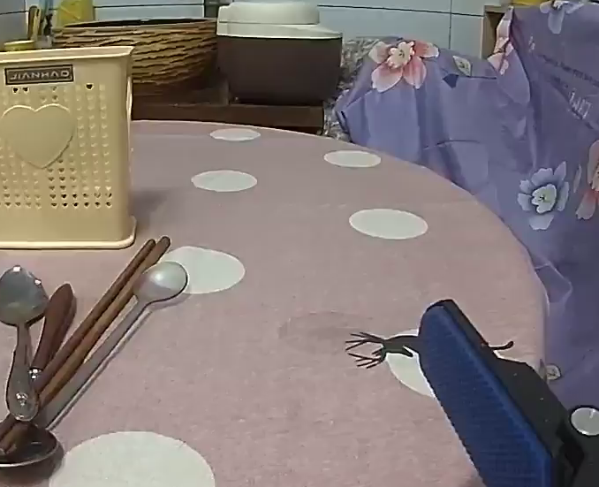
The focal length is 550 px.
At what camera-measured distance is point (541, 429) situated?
0.076 meters

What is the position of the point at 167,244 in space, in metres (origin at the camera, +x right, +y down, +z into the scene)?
(-0.104, 0.002, 0.422)

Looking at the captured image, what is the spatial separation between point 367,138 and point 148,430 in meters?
0.773

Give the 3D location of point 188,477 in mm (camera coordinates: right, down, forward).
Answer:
(-44, 105, 221)

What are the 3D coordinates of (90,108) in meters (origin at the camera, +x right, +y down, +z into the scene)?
(-0.150, -0.096, 0.363)

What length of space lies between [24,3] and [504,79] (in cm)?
123.6

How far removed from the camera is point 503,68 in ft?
3.474

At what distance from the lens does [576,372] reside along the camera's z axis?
74.4 centimetres

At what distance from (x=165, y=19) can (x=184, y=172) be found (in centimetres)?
89.6

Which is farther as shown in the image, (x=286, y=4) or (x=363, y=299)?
(x=286, y=4)

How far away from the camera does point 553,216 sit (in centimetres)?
92.7

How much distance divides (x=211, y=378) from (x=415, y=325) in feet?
0.440

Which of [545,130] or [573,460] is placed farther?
[545,130]

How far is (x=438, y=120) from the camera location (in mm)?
927

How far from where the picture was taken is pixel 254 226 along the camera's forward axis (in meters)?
0.473

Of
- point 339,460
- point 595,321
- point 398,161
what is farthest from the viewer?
point 595,321

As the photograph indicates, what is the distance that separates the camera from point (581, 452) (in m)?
0.069

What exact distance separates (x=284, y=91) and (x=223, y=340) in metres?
0.705

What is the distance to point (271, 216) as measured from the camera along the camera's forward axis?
49.4 cm

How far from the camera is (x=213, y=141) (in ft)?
2.363

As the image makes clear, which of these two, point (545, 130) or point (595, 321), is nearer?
point (595, 321)

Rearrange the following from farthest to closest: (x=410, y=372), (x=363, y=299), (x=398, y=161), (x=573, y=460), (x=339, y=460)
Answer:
1. (x=398, y=161)
2. (x=363, y=299)
3. (x=410, y=372)
4. (x=339, y=460)
5. (x=573, y=460)

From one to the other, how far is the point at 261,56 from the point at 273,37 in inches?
1.61
